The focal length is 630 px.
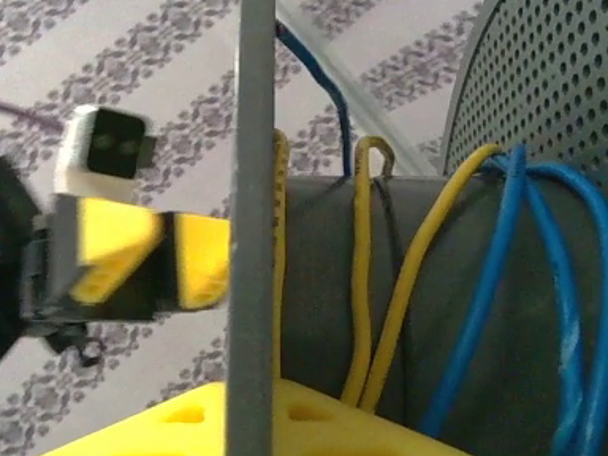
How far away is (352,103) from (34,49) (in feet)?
1.512

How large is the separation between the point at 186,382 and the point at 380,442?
82.6cm

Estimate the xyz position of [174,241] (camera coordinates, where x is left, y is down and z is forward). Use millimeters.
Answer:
(79, 8, 377)

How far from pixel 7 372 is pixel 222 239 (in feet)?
1.910

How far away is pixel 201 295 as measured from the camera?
0.357 m

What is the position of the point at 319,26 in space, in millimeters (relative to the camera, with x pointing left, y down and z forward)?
(-22, -294, 894)

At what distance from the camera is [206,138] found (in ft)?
2.887

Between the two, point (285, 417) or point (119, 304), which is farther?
point (119, 304)

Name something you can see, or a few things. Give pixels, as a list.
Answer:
- yellow cable [361,268]

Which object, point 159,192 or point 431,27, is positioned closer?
point 431,27

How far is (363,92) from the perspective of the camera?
0.929 metres

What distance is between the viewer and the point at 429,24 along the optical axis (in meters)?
0.733

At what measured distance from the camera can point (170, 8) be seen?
0.864m

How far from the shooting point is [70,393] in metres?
0.809

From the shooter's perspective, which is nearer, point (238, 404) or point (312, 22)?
point (238, 404)

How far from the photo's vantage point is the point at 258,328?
0.065m

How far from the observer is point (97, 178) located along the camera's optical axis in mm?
362

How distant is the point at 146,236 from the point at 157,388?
0.616m
